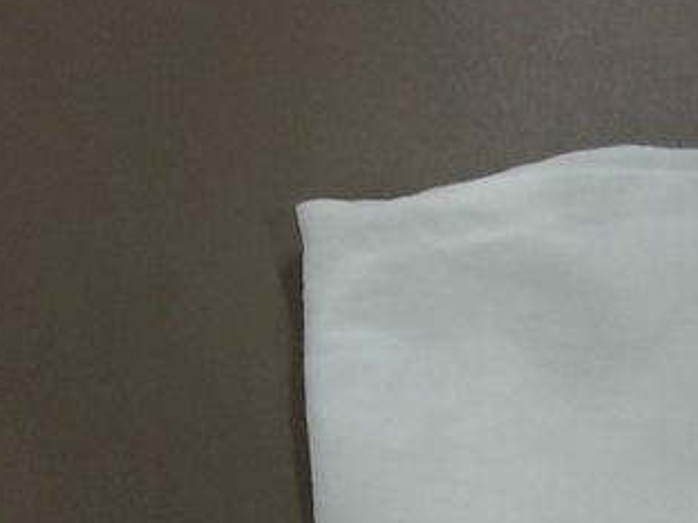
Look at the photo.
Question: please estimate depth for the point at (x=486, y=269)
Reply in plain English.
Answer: Somewhere near 0.199 metres.

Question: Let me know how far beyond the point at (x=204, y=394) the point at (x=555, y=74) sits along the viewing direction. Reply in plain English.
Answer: 0.033 metres behind.

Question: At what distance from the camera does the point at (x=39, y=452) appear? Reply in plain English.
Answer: It's roughly 0.194 metres from the lens.

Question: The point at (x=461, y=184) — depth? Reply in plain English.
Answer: The depth is 0.205 metres.

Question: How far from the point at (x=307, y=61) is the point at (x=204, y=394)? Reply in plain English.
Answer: About 0.080 metres apart.

